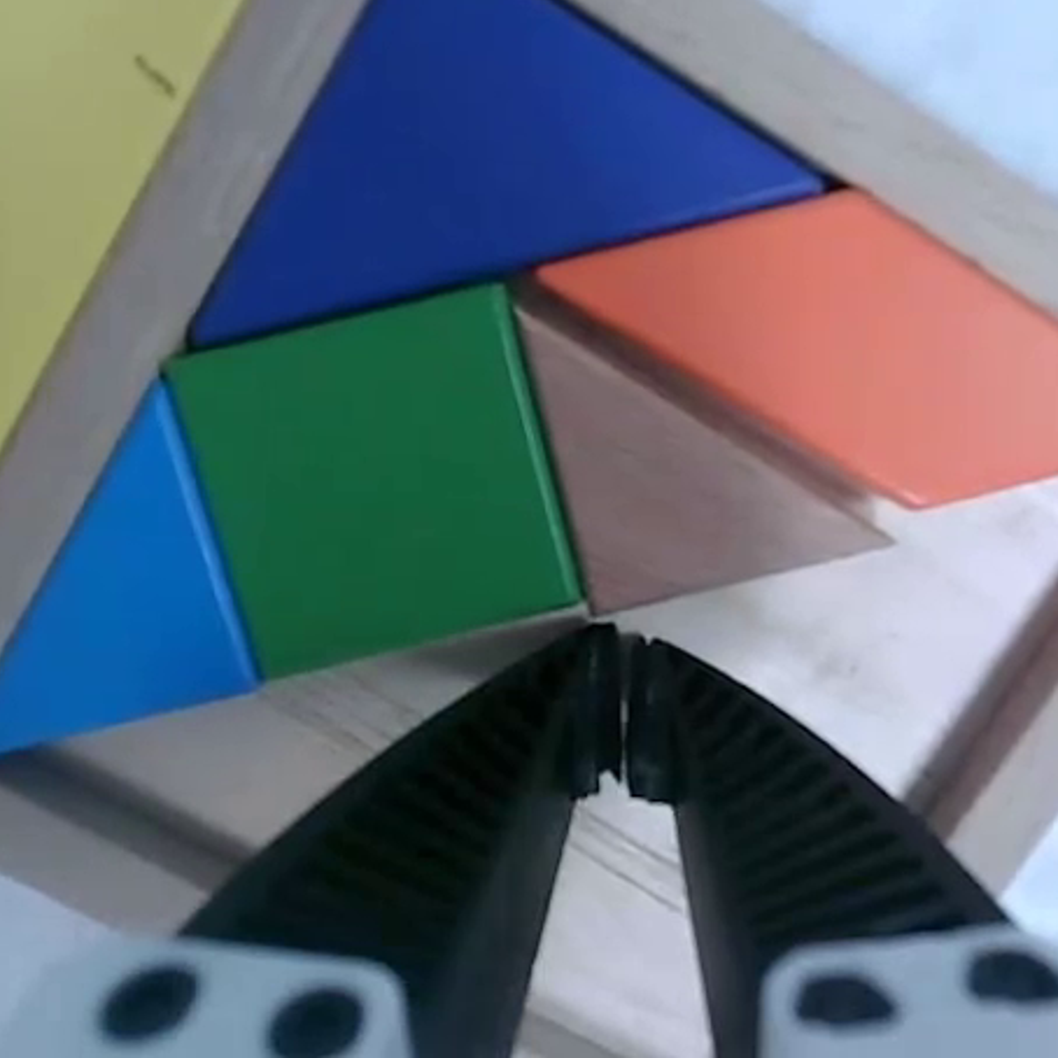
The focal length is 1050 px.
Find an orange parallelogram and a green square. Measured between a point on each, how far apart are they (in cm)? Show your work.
Orange parallelogram: pixel (877, 336), depth ~ 11.2 cm
Green square: pixel (367, 476), depth ~ 11.1 cm
Offset in the image plane ~ 5.6 cm
Depth offset = 11.2 - 11.1 = 0.1 cm
Straight-line distance = sqrt(offset in the image plane**2 + depth offset**2) = sqrt(5.6**2 + 0.1**2) = 5.6 cm
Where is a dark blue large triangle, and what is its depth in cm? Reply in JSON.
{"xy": [483, 150], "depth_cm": 10.7}
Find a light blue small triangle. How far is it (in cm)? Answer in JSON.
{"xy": [110, 616], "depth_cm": 11.2}
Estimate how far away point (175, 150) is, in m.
0.106
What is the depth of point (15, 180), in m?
0.106
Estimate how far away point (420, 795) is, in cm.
9.4
